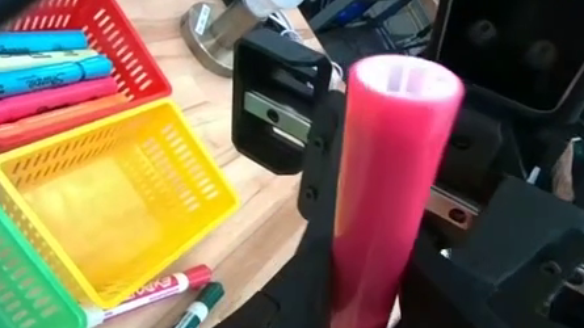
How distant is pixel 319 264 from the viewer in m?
0.086

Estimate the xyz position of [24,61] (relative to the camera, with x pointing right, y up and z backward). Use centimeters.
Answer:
(-20.3, 7.8, -34.5)

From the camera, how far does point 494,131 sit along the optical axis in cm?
13.3

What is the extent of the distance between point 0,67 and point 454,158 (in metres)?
0.336

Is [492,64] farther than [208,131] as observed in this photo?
No

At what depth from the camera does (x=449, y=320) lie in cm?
6.8

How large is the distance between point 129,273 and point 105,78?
0.570 ft

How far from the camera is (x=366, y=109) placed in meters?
0.074

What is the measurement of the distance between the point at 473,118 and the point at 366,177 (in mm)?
75

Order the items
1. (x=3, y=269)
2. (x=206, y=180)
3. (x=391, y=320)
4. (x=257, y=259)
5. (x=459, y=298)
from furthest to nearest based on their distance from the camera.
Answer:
(x=257, y=259), (x=206, y=180), (x=3, y=269), (x=391, y=320), (x=459, y=298)

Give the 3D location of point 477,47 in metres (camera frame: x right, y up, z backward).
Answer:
(0.060, 0.038, -0.134)

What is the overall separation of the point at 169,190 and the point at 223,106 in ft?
0.494

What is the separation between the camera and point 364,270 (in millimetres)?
88

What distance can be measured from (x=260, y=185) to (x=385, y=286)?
41.9cm

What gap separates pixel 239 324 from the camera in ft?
0.205

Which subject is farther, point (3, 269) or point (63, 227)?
point (63, 227)

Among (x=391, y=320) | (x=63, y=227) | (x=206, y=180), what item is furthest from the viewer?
(x=206, y=180)

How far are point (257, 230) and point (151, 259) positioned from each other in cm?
15.1

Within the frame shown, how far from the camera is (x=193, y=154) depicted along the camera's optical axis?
0.388 metres

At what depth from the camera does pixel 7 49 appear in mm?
345

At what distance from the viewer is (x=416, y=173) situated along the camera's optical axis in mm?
77

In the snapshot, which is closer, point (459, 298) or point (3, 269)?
point (459, 298)

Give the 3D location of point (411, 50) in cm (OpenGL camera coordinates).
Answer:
(82.7, 78.0, -290.8)
